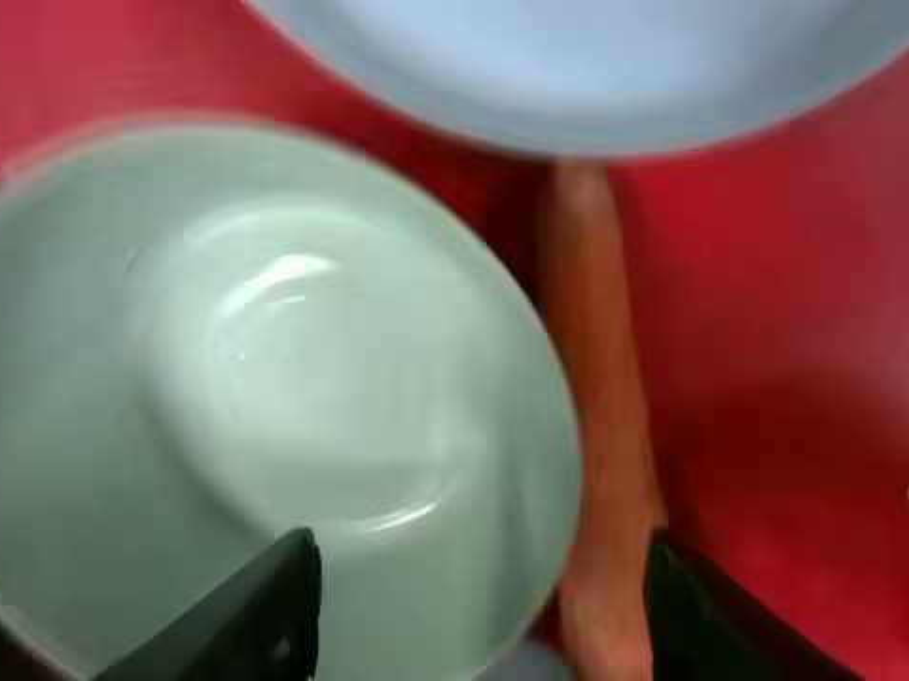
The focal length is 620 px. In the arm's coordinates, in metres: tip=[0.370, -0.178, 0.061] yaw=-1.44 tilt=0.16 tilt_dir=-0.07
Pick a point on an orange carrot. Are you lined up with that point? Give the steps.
Orange carrot: at (601, 379)
Going straight down, the gripper lands at: (477, 436)
Gap right in the picture ≈ 0.026 m
Gap up in the picture ≈ 0.014 m
Picture right, in the arm's axes = (cos(yaw), sin(yaw)) = (cos(-1.44), sin(-1.44)) = (0.130, -0.991)
Picture up, in the arm's axes = (-sin(yaw), cos(yaw)) = (0.991, 0.130)
Move = gap right · picture right + gap up · picture up = 0.026 · (0.130, -0.991) + 0.014 · (0.991, 0.130) = (0.017, -0.024) m
New position = tip + move = (0.370, -0.178) + (0.017, -0.024) = (0.387, -0.202) m
Length of the move = √(0.017² + (-0.024)²) = 0.029 m
Lined up (within 0.02 m)? 0.029 ≥ 0.02, so no
